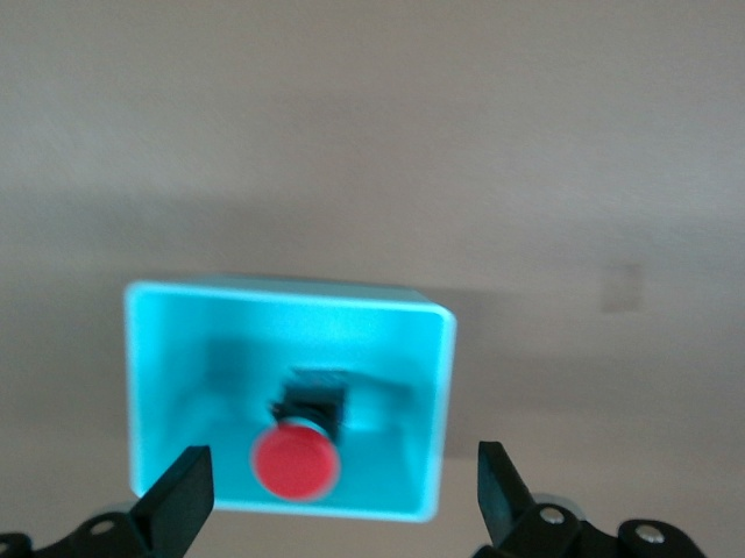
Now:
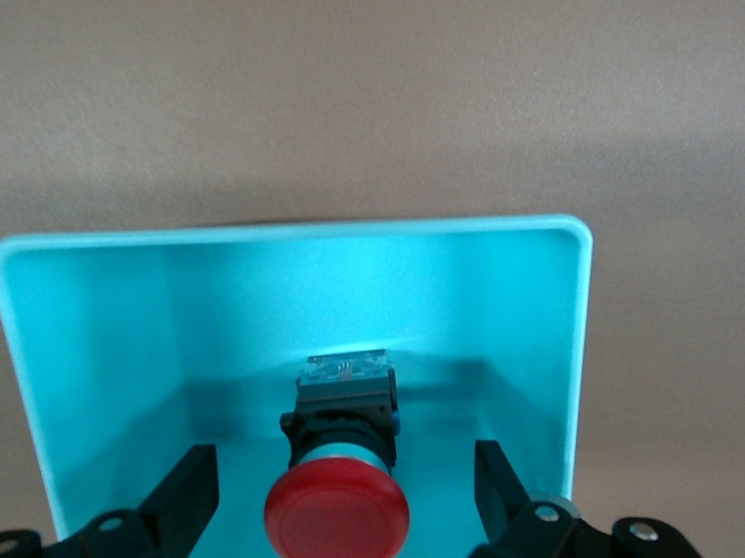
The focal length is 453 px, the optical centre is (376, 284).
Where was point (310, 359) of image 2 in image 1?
[295, 372]
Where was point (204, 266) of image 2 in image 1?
[234, 306]
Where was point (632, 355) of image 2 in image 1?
[508, 395]
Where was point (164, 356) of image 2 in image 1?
[200, 360]
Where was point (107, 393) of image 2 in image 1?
[170, 378]
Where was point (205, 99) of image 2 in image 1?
[249, 205]
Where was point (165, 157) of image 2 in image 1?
[220, 237]
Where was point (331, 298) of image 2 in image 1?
[312, 335]
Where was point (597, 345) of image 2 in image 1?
[485, 386]
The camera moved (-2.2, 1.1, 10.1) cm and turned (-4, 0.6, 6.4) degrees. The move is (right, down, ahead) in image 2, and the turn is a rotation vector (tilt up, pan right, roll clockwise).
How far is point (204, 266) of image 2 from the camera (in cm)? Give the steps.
Same point in image 1: (234, 306)
Lens distortion: small
Without the rotation = (234, 306) rotated by (4, -0.6, -6.4) degrees = (231, 290)
Parallax in x = 231 - 204 = 27 px
Pixels from centre = 231 - 376 = -145 px
Depth = (focal length * move right - pixels from centre * move ahead) / parallax = (453 * (-2.2) - (-145) * 10.1) / 27 = (-996.6 - (-1464.5)) / 27 = 467.9 / 27 = 17.3 cm
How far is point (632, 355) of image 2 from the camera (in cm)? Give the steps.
Same point in image 1: (508, 395)
Lens distortion: small
Without the rotation = (508, 395) rotated by (4, -0.6, -6.4) degrees = (511, 347)
Parallax in x = 511 - 632 = -121 px
Pixels from centre = 511 - 376 = 135 px
Depth = (focal length * move right - pixels from centre * move ahead) / parallax = (453 * (-2.2) - 135 * 10.1) / (-121) = (-996.6 - 1363.5) / (-121) = -2360.1 / (-121) = 19.5 cm
